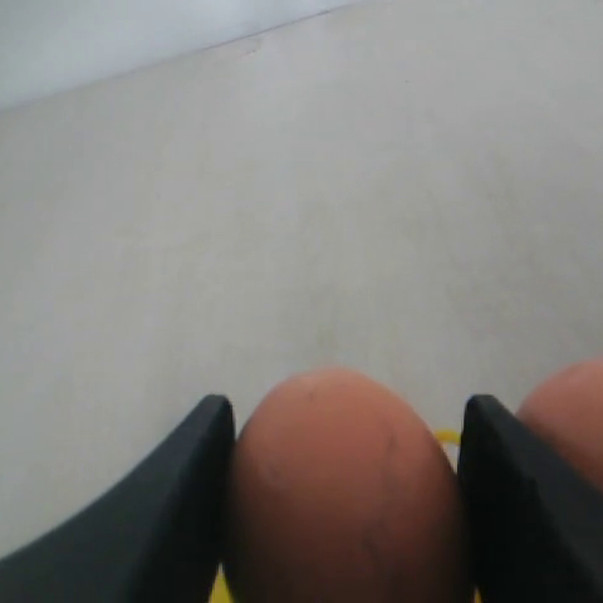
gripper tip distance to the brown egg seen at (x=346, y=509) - 32 mm
